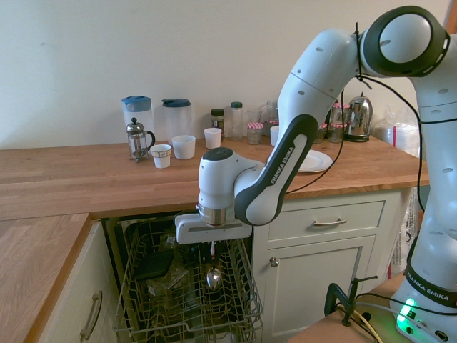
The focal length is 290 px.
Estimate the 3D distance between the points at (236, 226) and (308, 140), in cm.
32.0
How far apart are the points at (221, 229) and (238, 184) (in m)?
0.165
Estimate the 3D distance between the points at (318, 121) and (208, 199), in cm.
30.3
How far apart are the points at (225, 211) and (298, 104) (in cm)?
30.1
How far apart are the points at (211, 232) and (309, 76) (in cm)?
44.4
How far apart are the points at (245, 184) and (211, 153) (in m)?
0.114
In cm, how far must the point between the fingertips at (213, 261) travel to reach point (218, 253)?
4.5
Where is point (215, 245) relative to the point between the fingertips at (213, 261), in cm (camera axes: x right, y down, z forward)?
0.8, -5.8, -4.1
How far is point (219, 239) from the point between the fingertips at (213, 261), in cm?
10.3
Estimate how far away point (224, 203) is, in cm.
68.6
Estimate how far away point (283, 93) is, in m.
0.585
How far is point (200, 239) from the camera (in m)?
0.752
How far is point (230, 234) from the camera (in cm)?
76.6
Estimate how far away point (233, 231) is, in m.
0.762
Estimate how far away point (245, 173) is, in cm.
66.4
